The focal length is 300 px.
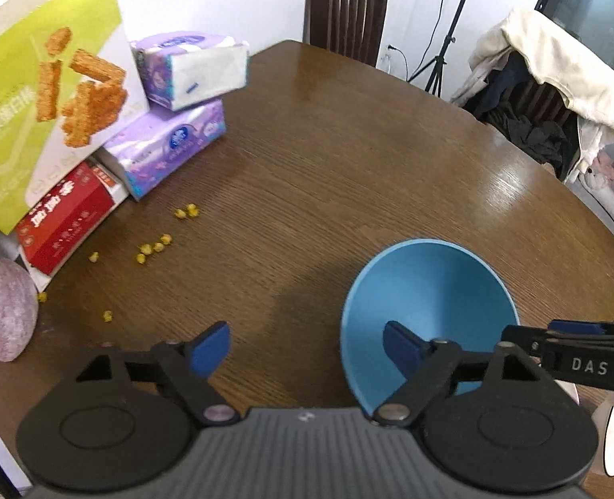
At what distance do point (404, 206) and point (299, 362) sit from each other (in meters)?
0.207

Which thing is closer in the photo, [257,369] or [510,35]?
[257,369]

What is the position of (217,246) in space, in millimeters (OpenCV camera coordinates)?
(-86, -3, 280)

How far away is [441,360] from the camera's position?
82 mm

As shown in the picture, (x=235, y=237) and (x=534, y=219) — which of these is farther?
(x=534, y=219)

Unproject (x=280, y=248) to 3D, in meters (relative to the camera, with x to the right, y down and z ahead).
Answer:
(-0.025, -0.001, 0.287)

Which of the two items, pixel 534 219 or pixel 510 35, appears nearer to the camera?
pixel 534 219

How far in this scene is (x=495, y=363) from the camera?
73 mm

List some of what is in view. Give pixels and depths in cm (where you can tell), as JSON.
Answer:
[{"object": "blue bowl", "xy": [430, 301], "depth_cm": 25.3}, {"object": "brown table", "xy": [330, 166], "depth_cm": 34.5}, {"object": "green snack box", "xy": [50, 105]}, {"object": "red box", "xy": [66, 217], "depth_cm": 20.8}]

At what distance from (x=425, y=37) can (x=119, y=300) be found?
1661mm

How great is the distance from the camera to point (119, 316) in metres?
0.236

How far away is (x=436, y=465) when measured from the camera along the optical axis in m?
0.042

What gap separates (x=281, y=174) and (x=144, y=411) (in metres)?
0.303

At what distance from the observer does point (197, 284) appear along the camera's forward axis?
0.854 feet

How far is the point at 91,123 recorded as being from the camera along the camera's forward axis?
219 mm

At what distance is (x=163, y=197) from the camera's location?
30.2cm

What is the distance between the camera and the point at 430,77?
1315mm

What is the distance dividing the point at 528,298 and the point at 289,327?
29.1 centimetres
